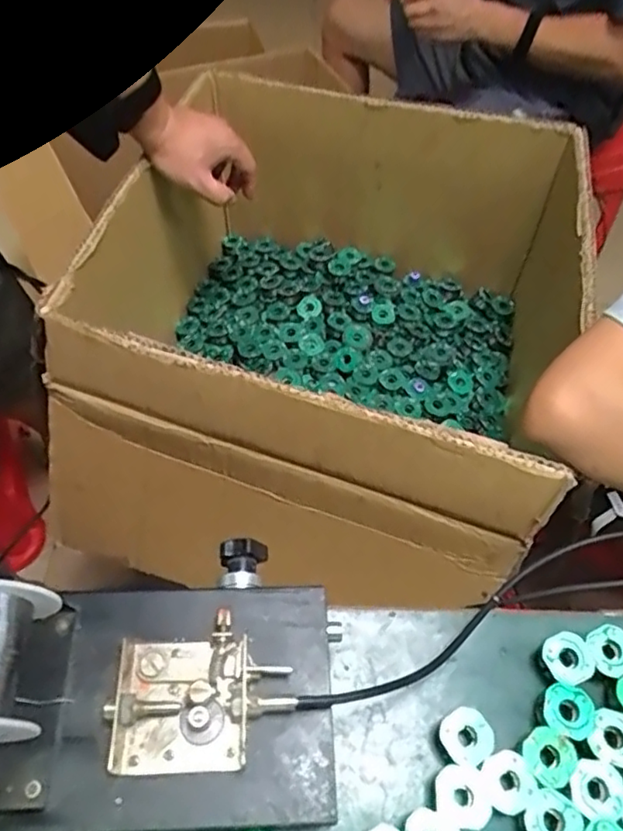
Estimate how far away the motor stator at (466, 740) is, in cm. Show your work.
Edges: (449, 714), (484, 761)
True size ≈ 3.6 cm
Size in the image = √((484 - 449)² + (761 - 714)²) = 59 px
Focal length ≈ 620 px
Depth = focal length · true size / size in the image = 620 · 3.6 / 59 = 37.8 cm
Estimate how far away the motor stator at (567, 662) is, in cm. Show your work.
Edges: (554, 635), (579, 684)
True size ≈ 3.7 cm
Size in the image = √((579 - 554)² + (684 - 635)²) = 55 px
Depth = focal length · true size / size in the image = 620 · 3.7 / 55 = 41.7 cm
